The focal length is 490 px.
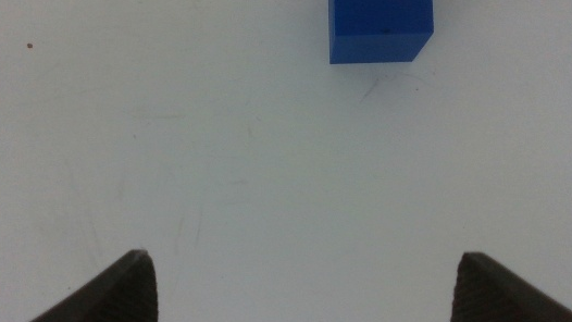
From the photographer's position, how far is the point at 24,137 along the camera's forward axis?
11.84 inches

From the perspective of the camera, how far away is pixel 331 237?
0.289m

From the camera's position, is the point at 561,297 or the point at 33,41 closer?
the point at 561,297

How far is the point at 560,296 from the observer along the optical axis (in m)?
0.281

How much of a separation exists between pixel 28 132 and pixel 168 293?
13.2cm

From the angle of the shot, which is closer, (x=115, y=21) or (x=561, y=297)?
(x=561, y=297)

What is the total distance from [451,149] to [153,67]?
7.37 inches

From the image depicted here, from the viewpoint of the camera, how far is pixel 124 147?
0.979ft

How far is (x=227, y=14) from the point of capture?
1.006 feet

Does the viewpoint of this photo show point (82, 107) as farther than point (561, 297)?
Yes

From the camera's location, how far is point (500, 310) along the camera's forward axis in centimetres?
9.8

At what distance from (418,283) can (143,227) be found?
0.164 m

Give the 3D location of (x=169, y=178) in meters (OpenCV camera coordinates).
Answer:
(-0.071, 0.011, 0.295)

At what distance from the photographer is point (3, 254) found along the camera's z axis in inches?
11.52

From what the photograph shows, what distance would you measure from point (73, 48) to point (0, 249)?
13.1 cm

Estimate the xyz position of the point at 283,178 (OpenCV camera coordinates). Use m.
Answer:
(-0.002, 0.011, 0.294)

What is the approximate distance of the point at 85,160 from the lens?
0.978ft
